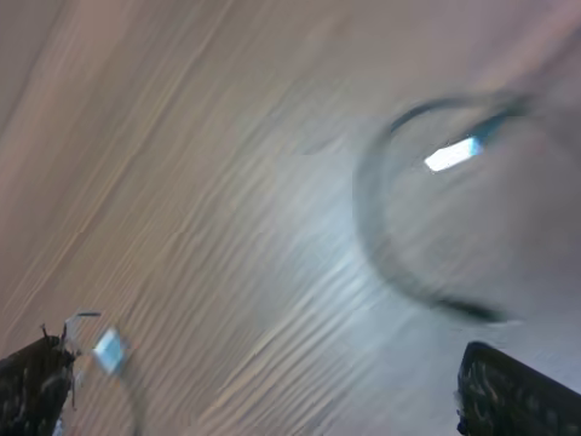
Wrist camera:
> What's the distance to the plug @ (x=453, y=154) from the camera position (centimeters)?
27.5cm.
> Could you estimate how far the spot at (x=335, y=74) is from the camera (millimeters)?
299mm.
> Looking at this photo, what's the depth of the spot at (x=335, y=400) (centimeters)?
30.9cm.
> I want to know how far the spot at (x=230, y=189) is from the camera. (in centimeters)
33.2cm.
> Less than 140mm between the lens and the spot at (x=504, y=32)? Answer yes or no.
No.
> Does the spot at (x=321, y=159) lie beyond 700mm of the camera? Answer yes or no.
No.
